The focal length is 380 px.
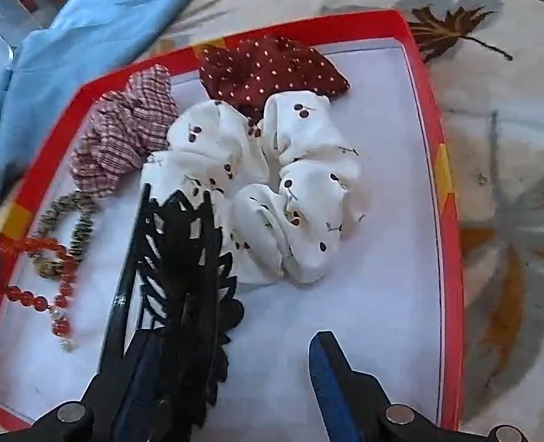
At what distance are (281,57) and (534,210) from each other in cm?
14.0

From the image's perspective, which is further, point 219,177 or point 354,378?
point 219,177

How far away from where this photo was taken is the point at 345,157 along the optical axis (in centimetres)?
14.2

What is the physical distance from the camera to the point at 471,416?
110mm

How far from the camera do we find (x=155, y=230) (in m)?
0.134

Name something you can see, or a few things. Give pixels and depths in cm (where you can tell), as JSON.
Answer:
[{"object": "red-rimmed tray", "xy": [444, 186], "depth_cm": 13.3}, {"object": "red bead bracelet", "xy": [30, 298]}, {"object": "black ornamental hair comb", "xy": [177, 270], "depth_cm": 13.1}]

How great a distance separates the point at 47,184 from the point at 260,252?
19.9 cm

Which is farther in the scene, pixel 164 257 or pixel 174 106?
pixel 174 106

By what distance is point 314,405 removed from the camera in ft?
0.415

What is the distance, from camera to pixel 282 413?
0.128 m

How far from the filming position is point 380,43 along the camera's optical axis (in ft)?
0.724

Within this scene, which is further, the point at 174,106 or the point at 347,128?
the point at 174,106

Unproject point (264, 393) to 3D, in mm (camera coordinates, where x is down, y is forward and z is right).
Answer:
(65, 135, -2)

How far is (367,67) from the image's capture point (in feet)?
0.704

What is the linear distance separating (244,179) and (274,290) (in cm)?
4.8

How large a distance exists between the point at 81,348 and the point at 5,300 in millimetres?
93

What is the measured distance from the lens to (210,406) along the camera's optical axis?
0.138 metres

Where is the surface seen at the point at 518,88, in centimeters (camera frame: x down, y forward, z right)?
(-7.6, 17.7, 14.2)
